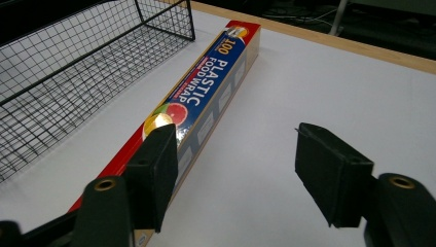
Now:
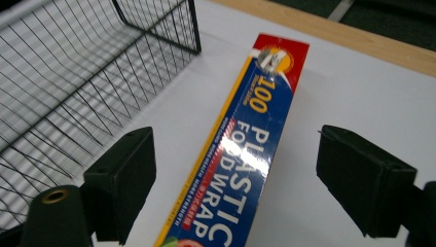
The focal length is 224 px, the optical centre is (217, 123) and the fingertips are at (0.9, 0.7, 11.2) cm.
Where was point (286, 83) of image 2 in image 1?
[242, 42]
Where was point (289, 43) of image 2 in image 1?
[247, 24]
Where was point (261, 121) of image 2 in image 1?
[224, 57]
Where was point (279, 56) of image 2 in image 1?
[240, 29]
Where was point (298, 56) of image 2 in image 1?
[252, 30]
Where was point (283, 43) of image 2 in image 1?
[243, 24]
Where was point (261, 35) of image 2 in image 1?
[231, 20]
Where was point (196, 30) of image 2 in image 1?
[192, 23]
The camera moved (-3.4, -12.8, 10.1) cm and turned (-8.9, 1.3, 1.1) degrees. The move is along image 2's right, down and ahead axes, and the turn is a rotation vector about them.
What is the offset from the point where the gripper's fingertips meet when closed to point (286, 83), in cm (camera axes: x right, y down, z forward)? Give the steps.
Same point in image 1: (242, 42)
Lens distortion: small
With the camera's turn undone = (242, 42) rotated by (8.9, -1.3, -1.1) degrees = (236, 0)
Parallax in y = 0 - 83 = -83 px
Pixels from centre = 0 - 123 = -123 px
Depth = (focal length × move down - pixels from centre × move ahead) / parallax = (224 × (-12.8) - (-123) × 10.1) / (-83) = (-2867.2 - (-1242.3)) / (-83) = -1624.9 / (-83) = 19.6 cm
Right of the camera = (x - centre x) × depth / focal length = (286 - 217) × 19.6 / 224 = 6.0 cm
Down from the camera = (y - centre y) × depth / focal length = (83 - 123) × 19.6 / 224 = -3.5 cm
From the fingertips = (right, down, depth) - fingertips = (6.0, -3.5, 19.6) - (0.9, 0.7, 11.2) = (5.1, -4.2, 8.4) cm
Would closing now pinch that exact spot? no
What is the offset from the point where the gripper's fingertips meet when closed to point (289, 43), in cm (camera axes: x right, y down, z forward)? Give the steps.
Same point in image 1: (247, 24)
Lens distortion: small
With the camera's turn undone = (247, 24) rotated by (8.9, -1.3, -1.1) degrees = (242, -21)
Parallax in y = -21 - 43 = -64 px
Pixels from centre = -21 - 123 = -144 px
Depth = (focal length × move down - pixels from centre × move ahead) / parallax = (224 × (-12.8) - (-144) × 10.1) / (-64) = (-2867.2 - (-1454.4)) / (-64) = -1412.8 / (-64) = 22.1 cm
Right of the camera = (x - centre x) × depth / focal length = (289 - 217) × 22.1 / 224 = 7.1 cm
Down from the camera = (y - centre y) × depth / focal length = (43 - 123) × 22.1 / 224 = -7.9 cm
From the fingertips = (right, down, depth) - fingertips = (7.1, -7.9, 22.1) - (0.9, 0.7, 11.2) = (6.2, -8.6, 10.9) cm
Would closing now pinch that exact spot? no
